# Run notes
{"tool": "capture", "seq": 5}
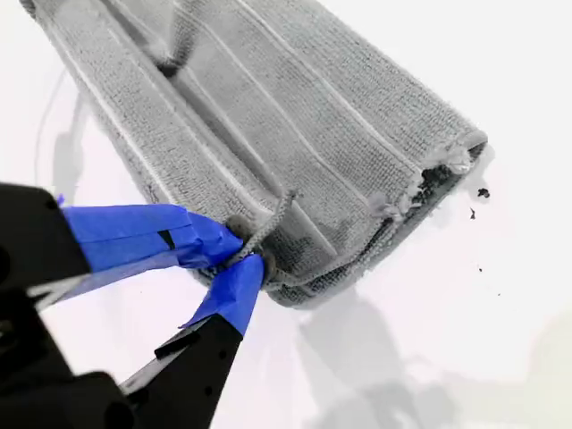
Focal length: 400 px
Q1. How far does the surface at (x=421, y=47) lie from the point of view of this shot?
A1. 0.143 meters

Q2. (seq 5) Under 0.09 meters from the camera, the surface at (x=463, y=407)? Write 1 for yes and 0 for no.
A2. 0

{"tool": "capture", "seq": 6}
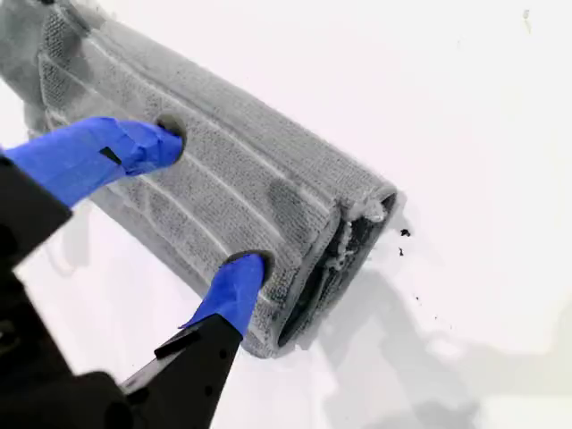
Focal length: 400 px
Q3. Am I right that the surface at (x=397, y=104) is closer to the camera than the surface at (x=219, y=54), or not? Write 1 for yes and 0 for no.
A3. 1

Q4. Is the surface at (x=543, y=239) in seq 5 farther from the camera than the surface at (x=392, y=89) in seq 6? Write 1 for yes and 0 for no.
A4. 0

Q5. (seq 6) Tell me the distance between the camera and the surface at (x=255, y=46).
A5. 0.182 meters

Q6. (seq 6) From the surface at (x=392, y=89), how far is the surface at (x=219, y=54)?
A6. 0.088 meters

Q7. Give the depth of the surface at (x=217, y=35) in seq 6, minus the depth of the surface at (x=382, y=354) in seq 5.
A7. 0.036 meters

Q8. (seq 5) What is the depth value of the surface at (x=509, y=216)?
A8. 0.133 meters

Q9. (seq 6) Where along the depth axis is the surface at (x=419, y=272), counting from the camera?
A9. 0.153 meters

